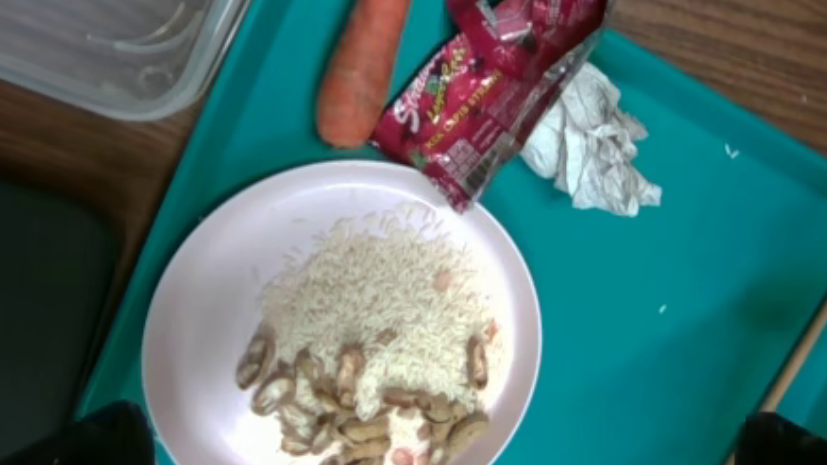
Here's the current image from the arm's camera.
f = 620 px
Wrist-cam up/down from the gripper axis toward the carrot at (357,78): up
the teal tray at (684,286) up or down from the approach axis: down
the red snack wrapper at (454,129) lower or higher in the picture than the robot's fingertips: higher
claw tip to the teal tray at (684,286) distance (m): 0.29
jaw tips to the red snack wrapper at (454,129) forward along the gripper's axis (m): 0.20
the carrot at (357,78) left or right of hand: left
